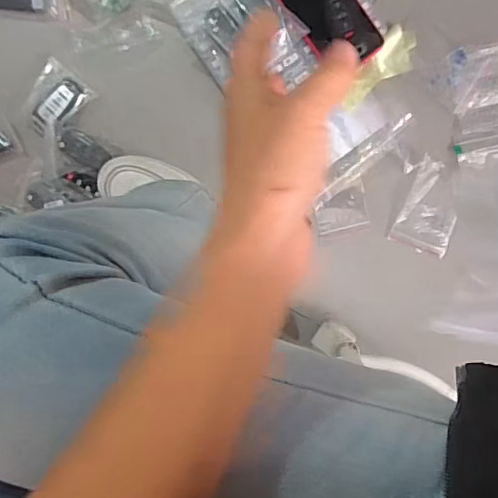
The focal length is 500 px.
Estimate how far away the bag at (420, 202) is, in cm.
65.8
